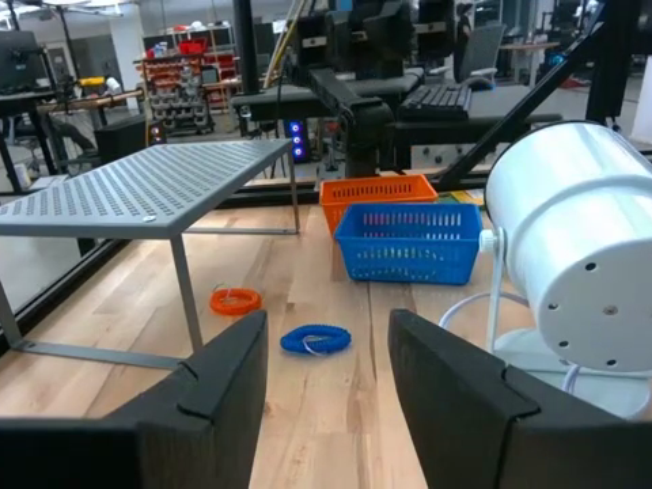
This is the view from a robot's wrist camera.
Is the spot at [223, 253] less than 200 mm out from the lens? no
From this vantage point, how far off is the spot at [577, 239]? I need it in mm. roughly 239 mm
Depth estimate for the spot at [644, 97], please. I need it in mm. roughly 3676 mm
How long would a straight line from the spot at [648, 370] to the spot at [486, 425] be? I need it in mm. roughly 240 mm
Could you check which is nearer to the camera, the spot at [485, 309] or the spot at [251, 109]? the spot at [485, 309]
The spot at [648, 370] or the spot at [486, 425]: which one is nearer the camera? the spot at [486, 425]
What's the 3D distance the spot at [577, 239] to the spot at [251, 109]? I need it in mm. roughly 1041 mm
